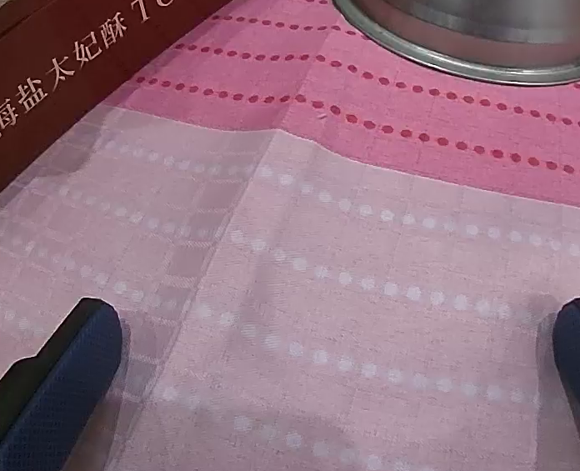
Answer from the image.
- How far off is the dark red tin box @ (67, 57) from whoever took this picture?
- 0.136m
- How far off is the surface at (401, 462) from whoever took this picture?
- 0.094m
- How far off is the surface at (215, 241) from whoever took this picture?
- 0.125m
